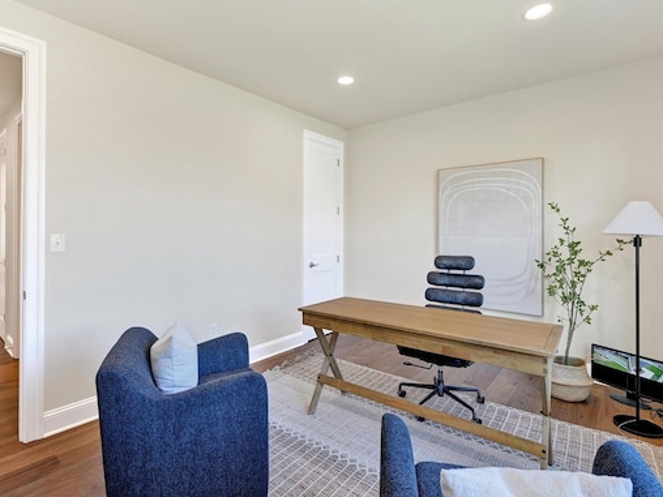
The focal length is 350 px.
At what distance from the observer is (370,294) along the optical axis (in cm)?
471

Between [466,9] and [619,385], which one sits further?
[619,385]

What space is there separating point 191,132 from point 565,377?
3.68 meters

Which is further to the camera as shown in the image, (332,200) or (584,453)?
(332,200)

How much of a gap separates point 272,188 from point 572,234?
2.94m

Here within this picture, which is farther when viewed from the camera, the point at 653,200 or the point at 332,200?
the point at 332,200

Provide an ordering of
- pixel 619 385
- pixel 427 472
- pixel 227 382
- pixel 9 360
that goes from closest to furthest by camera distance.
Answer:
1. pixel 427 472
2. pixel 227 382
3. pixel 619 385
4. pixel 9 360

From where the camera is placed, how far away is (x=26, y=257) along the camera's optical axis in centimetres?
214

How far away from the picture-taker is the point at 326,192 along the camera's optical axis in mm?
4586

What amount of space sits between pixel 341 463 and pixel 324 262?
8.99ft

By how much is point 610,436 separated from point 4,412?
4.15 m

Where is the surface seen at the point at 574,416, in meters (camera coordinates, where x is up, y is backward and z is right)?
(-1.20, -2.65, 1.74)

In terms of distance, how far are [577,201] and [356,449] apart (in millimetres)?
2883

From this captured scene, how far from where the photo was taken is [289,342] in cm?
404

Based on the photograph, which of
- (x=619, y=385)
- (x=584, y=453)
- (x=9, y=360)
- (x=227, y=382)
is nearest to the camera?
(x=227, y=382)

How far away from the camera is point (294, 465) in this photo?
6.62ft

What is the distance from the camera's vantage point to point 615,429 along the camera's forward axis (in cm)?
248

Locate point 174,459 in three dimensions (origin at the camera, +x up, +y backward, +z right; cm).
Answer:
(-88, -146, -66)

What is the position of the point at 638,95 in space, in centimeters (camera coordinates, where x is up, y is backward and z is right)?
(127, -300, 254)

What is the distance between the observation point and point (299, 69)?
3.02m

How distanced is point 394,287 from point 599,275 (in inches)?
79.8

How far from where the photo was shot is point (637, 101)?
9.87 feet

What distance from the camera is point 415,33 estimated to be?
2.48 meters
